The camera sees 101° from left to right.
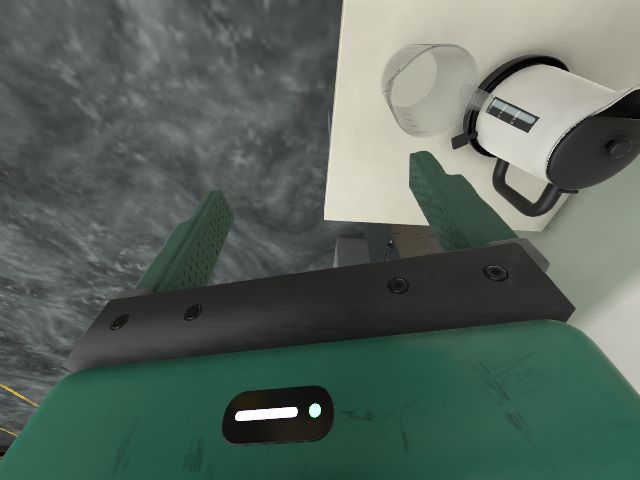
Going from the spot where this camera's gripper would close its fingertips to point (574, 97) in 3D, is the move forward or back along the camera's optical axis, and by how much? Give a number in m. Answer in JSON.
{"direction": "forward", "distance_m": 0.212}

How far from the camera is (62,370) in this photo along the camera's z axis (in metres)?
3.17

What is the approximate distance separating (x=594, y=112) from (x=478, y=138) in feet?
0.65

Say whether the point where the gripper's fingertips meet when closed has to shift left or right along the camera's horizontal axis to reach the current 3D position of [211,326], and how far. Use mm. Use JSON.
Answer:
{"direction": "left", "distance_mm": 22}

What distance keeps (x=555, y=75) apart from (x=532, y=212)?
0.21 meters

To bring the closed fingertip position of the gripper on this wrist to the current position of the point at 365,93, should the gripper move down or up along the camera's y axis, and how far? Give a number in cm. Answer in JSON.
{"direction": "up", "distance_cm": 25.2}

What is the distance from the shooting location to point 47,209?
1691 mm

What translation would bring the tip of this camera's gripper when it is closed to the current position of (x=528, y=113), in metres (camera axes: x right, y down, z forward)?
(0.320, -0.163, 0.252)

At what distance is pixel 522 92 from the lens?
1.392 ft

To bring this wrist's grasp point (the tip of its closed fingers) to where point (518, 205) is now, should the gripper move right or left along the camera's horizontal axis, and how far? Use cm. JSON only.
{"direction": "right", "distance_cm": 36.2}

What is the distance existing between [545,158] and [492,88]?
188 mm

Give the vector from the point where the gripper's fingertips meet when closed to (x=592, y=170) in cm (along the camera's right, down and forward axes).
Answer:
(38.5, -6.8, 22.1)

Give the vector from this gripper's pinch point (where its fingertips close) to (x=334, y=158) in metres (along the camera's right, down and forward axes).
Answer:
(0.035, -0.153, 0.441)

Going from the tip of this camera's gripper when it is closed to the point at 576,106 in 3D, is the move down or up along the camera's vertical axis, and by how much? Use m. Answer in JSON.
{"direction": "up", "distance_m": 0.148}

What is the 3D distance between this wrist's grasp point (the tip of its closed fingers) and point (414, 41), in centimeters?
46.8

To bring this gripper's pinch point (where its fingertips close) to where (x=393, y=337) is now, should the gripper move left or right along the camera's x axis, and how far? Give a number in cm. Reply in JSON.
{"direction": "right", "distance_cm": 1.7}

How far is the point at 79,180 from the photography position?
156.0 centimetres

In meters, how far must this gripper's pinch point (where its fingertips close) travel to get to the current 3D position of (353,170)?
0.48

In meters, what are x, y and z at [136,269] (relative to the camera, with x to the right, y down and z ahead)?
(-1.420, 0.228, 2.047)

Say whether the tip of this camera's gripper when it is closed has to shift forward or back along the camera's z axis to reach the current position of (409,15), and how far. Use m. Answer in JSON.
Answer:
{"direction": "forward", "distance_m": 0.285}
